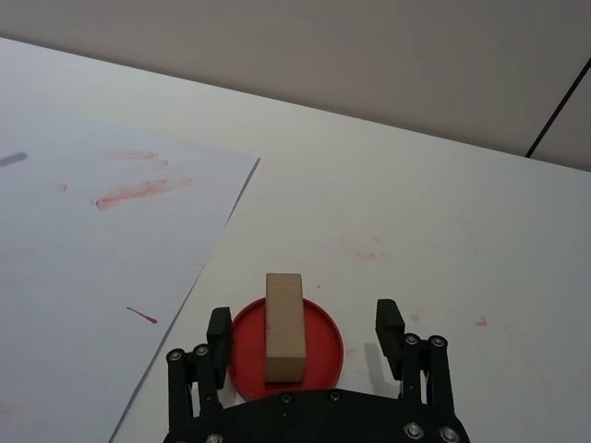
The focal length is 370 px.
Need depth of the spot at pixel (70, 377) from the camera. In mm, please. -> 195
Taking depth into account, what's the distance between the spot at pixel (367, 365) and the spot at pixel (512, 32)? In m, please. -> 0.30
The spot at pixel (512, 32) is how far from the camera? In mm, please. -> 304
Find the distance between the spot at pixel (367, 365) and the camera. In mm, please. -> 210
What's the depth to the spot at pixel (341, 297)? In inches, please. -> 10
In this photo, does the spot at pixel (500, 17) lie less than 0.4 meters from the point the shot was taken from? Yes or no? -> yes
